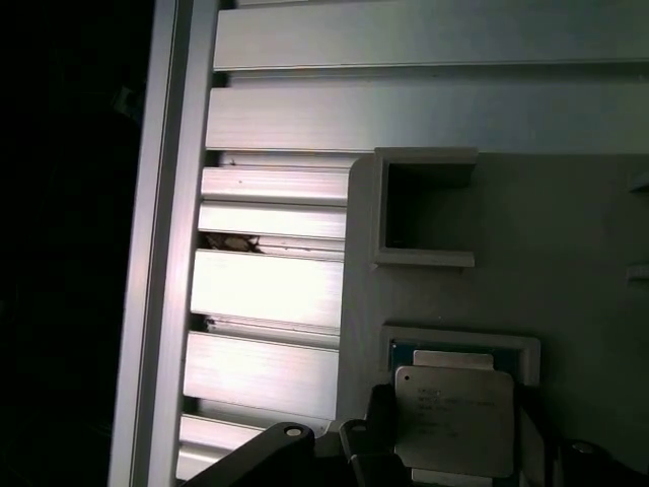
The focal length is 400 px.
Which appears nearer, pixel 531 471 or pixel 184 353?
pixel 531 471

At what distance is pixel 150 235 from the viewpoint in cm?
16.6

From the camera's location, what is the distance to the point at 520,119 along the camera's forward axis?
5.41 inches

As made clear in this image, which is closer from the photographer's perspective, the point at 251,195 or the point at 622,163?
the point at 622,163

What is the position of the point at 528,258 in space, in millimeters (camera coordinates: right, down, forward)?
(64, 2, 124)

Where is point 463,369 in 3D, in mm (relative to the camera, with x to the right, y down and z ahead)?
(51, 43, 146)

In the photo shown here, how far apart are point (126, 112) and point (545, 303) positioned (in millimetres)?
1118

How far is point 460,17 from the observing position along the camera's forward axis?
144mm

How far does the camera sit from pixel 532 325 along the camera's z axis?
4.86 inches

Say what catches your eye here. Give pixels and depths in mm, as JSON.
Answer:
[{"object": "cpu", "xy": [453, 411], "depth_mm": 145}, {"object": "grey tray", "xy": [578, 255], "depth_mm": 121}]

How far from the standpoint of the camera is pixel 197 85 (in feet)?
0.550

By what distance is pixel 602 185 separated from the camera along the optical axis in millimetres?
121

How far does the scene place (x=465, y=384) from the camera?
145mm

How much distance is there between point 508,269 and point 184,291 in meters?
0.124

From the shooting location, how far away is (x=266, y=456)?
109 millimetres

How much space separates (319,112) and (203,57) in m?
0.056
